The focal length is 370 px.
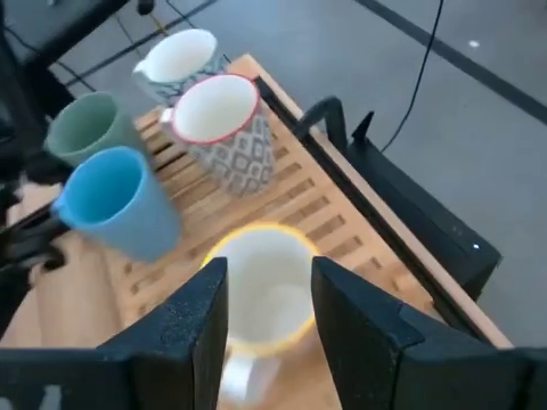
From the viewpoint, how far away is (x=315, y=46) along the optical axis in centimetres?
193.5

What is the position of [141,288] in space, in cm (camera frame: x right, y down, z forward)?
(-13.8, 8.8, 37.7)

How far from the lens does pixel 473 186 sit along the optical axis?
4.453 ft

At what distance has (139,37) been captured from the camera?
6.867ft

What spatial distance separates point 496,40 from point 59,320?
1938 millimetres

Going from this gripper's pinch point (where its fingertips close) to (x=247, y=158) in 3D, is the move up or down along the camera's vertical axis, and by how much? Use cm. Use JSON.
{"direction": "up", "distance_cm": 6.1}

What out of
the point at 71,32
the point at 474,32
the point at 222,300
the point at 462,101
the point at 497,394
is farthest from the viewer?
the point at 474,32

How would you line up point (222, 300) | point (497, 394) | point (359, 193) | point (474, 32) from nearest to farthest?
point (497, 394)
point (222, 300)
point (359, 193)
point (474, 32)

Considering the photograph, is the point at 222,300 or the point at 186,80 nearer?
the point at 222,300

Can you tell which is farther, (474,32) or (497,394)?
(474,32)

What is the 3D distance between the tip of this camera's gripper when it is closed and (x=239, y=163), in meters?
0.24

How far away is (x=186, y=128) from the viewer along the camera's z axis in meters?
0.33

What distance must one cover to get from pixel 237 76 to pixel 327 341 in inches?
11.76

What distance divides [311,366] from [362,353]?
0.26 metres

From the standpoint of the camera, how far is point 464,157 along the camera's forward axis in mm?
1423

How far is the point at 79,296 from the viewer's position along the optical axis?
0.59 m

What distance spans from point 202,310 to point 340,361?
0.04 meters

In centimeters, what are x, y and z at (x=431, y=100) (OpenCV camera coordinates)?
(64.5, -42.9, 158.9)

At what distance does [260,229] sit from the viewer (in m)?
0.26

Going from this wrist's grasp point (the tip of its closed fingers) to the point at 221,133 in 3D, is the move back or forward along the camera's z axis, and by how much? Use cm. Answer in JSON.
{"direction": "forward", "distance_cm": 21.1}

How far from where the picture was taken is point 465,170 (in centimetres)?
139.5

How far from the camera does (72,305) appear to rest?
23.11 inches

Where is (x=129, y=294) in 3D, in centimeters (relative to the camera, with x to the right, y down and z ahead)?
(-15.2, 9.4, 37.7)

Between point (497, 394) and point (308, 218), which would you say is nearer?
point (497, 394)

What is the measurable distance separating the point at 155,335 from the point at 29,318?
0.69 m

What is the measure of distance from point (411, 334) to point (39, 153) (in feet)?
1.81

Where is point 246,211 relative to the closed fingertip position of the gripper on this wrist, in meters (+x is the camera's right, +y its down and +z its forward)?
(-0.030, -0.013, 0.285)
